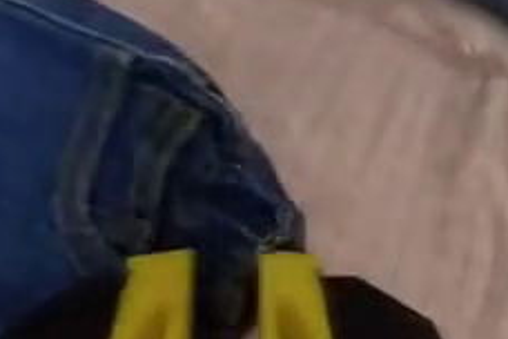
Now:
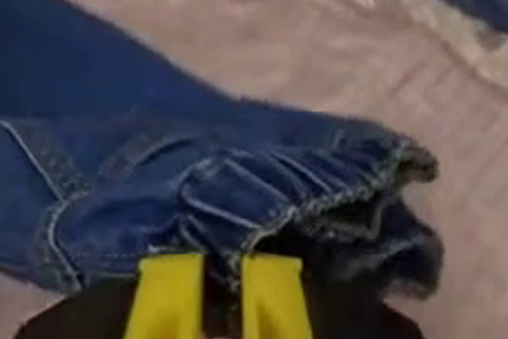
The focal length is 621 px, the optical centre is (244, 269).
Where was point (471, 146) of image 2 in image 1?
[284, 57]
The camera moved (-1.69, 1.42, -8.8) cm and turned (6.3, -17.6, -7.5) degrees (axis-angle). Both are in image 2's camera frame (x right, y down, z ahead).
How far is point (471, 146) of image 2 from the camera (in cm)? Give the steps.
Match in image 1: (284, 57)
Lens distortion: too large to triangulate
Estimated depth ≈ 47.5 cm
